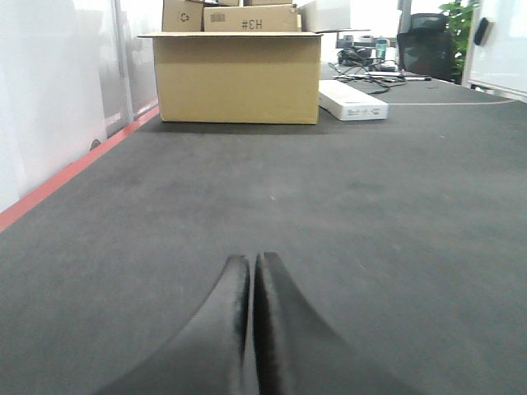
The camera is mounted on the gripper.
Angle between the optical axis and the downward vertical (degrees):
67
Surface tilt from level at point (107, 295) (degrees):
0
